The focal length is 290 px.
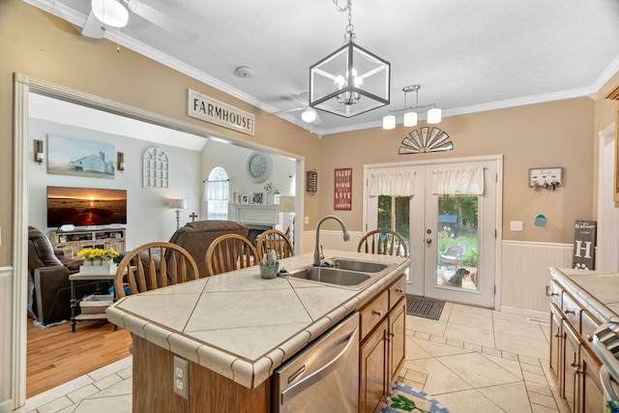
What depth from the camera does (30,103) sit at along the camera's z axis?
17.3ft

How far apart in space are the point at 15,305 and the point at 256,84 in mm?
2742

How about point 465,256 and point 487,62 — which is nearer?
point 487,62

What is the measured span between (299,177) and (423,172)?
186 centimetres

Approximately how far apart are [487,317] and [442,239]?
1093 millimetres

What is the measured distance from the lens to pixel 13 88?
1.87m

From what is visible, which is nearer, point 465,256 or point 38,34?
point 38,34

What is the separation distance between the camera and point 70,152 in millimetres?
6059

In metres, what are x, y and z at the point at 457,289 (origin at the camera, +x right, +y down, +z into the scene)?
(2.03, 1.14, 4.01)

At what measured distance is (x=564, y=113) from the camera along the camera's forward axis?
133 inches

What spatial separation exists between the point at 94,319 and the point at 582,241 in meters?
5.28

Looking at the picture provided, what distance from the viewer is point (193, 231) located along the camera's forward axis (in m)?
3.36

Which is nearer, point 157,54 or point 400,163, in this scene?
point 157,54

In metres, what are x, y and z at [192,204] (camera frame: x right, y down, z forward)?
(-3.42, -0.06, 8.59)

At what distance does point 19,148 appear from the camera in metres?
1.90

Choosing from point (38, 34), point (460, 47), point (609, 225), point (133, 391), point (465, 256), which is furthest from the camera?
point (465, 256)

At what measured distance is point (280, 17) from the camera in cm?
212

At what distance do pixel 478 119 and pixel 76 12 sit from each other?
169 inches

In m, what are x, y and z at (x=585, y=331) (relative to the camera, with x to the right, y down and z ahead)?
(1.37, 0.62, 1.45)

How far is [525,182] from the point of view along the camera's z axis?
3590 mm

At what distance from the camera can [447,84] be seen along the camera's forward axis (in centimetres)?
321

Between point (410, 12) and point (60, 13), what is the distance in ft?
7.96

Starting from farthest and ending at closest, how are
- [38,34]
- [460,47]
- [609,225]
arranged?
[609,225] > [460,47] > [38,34]
